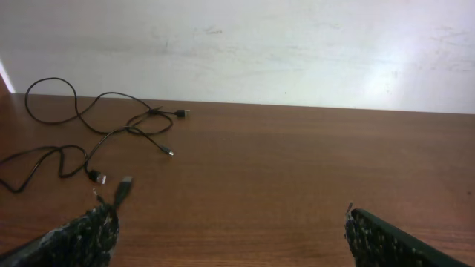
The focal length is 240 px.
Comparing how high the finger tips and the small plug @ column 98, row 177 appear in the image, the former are lower.
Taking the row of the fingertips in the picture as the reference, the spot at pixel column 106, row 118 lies above it.
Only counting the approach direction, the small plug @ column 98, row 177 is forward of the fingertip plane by 21.4 centimeters.
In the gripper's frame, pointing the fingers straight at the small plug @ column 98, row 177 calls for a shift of 20.3 centimeters to the left and 13.9 centimeters down.
